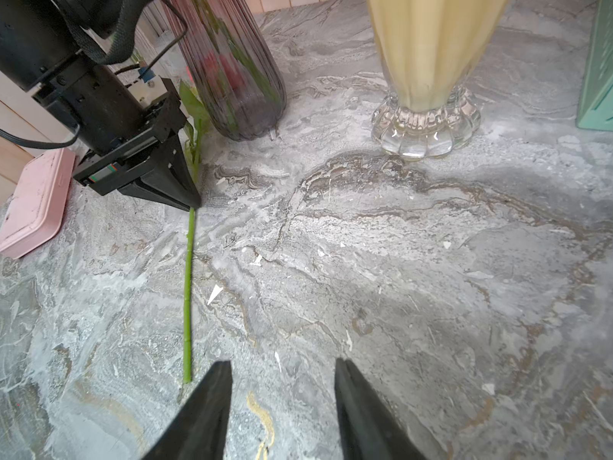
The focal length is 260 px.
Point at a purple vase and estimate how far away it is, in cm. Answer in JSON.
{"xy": [231, 64], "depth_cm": 26.9}
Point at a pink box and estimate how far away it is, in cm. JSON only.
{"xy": [32, 221], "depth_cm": 36.9}
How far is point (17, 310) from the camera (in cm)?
33.1
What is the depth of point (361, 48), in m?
0.35
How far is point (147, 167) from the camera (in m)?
0.23
